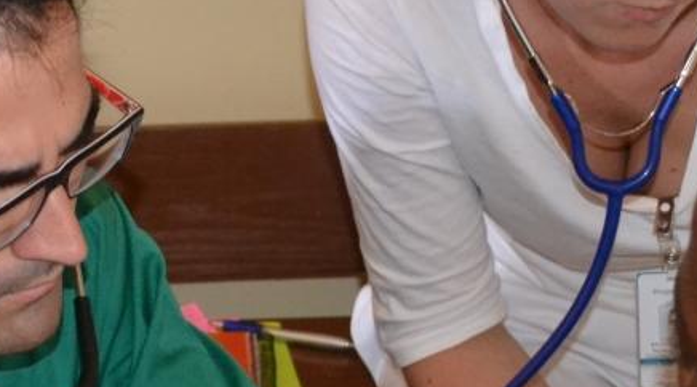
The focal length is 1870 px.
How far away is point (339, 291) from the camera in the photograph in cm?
259

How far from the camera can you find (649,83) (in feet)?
5.89

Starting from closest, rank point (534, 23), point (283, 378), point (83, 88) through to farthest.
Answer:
point (83, 88) → point (534, 23) → point (283, 378)

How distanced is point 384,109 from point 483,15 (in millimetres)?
130

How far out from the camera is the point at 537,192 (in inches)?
72.0

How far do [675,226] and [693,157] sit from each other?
0.26 ft

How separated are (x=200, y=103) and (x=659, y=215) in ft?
2.98

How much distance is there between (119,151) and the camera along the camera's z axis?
142 cm

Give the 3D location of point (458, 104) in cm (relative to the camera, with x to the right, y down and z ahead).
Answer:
(10, -8, 179)

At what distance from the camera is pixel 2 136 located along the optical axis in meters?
1.28

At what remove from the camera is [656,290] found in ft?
6.02

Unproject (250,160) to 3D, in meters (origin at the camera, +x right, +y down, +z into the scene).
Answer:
(-0.13, -0.04, 2.45)

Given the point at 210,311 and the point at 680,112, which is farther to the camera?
the point at 210,311

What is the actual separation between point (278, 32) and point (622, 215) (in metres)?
0.81

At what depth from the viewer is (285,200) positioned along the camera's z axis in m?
2.46

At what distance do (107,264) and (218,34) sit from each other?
0.97m

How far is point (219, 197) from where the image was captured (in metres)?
2.46

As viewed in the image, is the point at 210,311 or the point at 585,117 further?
the point at 210,311

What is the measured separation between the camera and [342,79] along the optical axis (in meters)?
1.82

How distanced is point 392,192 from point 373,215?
1.6 inches

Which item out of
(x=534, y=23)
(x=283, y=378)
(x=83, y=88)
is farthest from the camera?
(x=283, y=378)

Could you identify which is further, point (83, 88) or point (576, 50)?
point (576, 50)

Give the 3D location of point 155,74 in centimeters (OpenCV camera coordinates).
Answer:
(-26, -16, 251)
